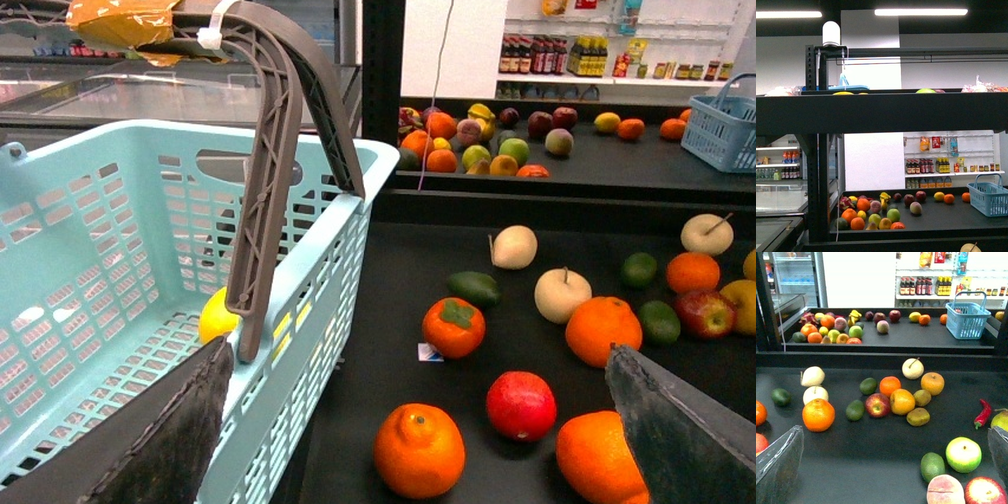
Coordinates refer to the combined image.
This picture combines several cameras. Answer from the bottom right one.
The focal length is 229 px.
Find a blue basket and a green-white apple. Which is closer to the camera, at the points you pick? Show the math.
Blue basket: pixel (968, 318), depth ≈ 138.8 cm
Green-white apple: pixel (963, 453), depth ≈ 53.8 cm
Compare the depths: 53.8 < 138.8
Closer: green-white apple
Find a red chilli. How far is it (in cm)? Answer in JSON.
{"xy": [982, 413], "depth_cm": 72.9}
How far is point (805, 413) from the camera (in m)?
0.660
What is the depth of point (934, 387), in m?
0.830
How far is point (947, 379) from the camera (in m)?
0.945
